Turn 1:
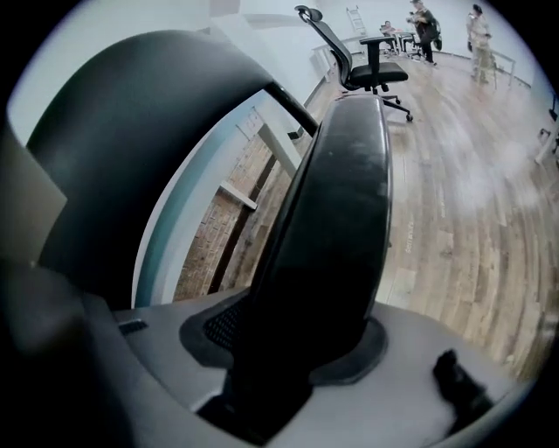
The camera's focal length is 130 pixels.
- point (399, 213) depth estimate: 614 mm
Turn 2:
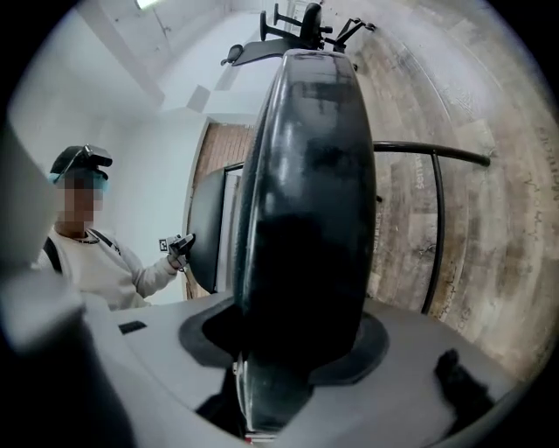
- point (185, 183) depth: 1313 mm
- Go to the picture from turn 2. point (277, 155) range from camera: 74 mm
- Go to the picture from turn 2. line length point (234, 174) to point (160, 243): 517 mm
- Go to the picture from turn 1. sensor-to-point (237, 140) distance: 243 mm
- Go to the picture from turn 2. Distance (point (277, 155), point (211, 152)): 1859 mm
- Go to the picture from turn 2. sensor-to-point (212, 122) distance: 1436 mm
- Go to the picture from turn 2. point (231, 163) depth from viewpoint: 1491 mm
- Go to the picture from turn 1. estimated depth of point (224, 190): 1047 mm
